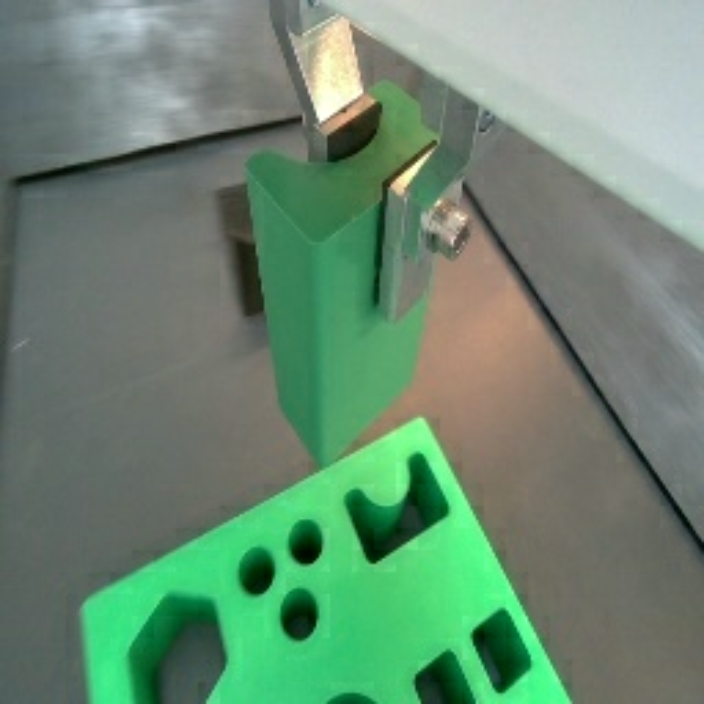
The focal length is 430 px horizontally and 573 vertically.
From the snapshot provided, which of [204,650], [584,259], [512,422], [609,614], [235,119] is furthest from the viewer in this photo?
[235,119]

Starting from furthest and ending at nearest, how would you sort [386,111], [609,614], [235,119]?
[235,119] > [609,614] > [386,111]

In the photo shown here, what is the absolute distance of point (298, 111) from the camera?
564 mm

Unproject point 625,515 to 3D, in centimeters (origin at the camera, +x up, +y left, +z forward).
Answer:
(-9.6, -22.4, 33.9)

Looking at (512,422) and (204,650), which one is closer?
(204,650)

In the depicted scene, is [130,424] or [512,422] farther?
[512,422]

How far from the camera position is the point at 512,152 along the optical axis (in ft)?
1.61

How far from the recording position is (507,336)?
0.42 m

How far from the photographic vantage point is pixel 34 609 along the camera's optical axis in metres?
0.28

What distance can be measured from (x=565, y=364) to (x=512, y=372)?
5.5cm

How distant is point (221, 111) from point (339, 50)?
0.47 metres

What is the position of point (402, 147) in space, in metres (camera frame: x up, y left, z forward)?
(0.050, -0.019, 0.138)

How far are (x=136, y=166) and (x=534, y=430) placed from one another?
1.597ft

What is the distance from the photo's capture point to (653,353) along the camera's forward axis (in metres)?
0.37

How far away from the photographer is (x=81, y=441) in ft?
1.12

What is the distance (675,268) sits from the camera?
1.219 feet

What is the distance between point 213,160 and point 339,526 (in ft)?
1.29

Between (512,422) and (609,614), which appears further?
(512,422)

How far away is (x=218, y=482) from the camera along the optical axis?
332mm

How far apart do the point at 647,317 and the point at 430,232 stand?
356 mm

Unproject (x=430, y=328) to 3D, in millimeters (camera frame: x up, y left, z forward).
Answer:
(19, -84, 418)

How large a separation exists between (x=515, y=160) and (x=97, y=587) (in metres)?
0.50

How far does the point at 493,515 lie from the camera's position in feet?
1.09
